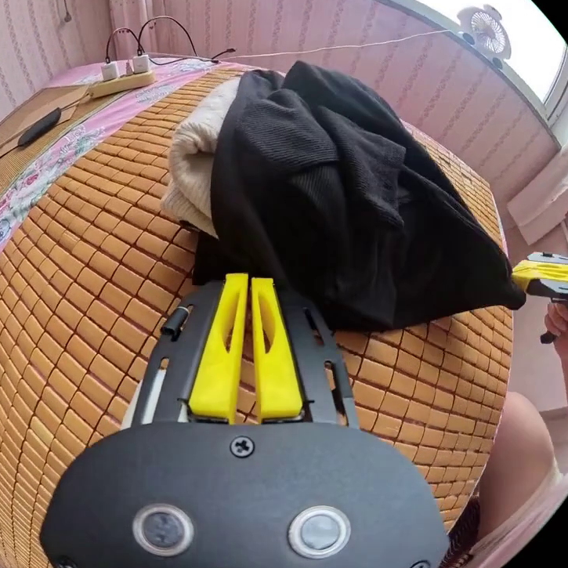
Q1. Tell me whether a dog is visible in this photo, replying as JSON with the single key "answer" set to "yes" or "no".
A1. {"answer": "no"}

Q2. If you stretched a string from the cream garment located at column 197, row 169 straight to the bamboo bed mat located at column 68, row 298, how long would it be in cm?
A2. 23.3 centimeters

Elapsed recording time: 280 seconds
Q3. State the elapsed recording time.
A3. The elapsed recording time is 280 seconds.

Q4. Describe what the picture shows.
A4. A gripper with yellow fingers points toward a black garment and a rolled cream item lying on a brown tiled mat in a room with pink walls.

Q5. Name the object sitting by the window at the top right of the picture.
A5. a small fan

